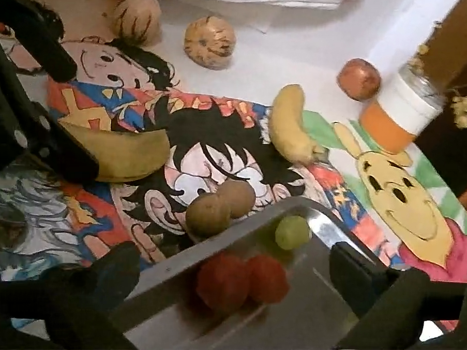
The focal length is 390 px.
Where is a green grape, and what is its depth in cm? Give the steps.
Location: (292, 232)
Edge pixels: (276, 241), (306, 223)
Span in the image = √((306 - 276)² + (241 - 223)²) = 35 px
Actual span ≈ 2.6 cm
Distance = focal length · actual span / span in the image = 390 · 2.6 / 35 = 29.0 cm
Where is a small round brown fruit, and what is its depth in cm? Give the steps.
Location: (241, 197)
Edge pixels: (227, 179), (248, 212)
Span in the image = √((248 - 227)² + (212 - 179)²) = 39 px
Actual span ≈ 2.7 cm
Distance = focal length · actual span / span in the image = 390 · 2.7 / 39 = 27.0 cm
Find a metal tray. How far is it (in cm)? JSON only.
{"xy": [163, 316], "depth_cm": 19.0}
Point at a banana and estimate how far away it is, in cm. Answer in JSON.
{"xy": [287, 134], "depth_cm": 34.5}
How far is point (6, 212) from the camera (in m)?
0.179
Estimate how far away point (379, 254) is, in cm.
31.7
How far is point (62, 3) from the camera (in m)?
0.338
